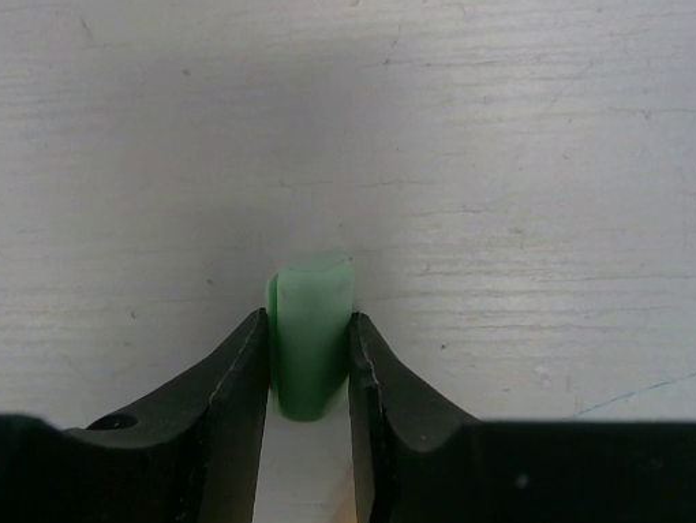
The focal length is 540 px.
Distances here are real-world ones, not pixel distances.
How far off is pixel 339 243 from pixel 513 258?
4.7 centimetres

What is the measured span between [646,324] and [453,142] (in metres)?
0.075

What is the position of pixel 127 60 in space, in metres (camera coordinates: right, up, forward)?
(-0.055, 0.050, 0.132)

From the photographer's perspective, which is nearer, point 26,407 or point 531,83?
point 531,83

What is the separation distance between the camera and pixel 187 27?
13.0 cm

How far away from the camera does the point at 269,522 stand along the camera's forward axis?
16.8 centimetres

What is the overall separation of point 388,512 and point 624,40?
127mm

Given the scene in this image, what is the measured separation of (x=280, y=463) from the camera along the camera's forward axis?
6.38 inches

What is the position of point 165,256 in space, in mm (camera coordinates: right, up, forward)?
(-50, 1, 145)

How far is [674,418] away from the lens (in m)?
0.159

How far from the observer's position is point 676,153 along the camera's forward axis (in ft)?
0.456

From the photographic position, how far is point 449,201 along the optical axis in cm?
14.2

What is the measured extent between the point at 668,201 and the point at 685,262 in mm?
18

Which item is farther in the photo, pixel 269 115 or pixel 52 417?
pixel 52 417

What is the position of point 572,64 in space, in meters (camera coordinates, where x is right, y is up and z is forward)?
(0.055, 0.048, 0.133)

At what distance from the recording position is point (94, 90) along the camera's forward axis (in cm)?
13.4

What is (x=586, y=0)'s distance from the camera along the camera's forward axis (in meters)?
0.129

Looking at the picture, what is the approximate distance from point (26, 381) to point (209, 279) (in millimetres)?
65

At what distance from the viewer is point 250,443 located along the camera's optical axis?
11.0 centimetres

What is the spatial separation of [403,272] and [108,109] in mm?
88

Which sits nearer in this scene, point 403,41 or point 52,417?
point 403,41
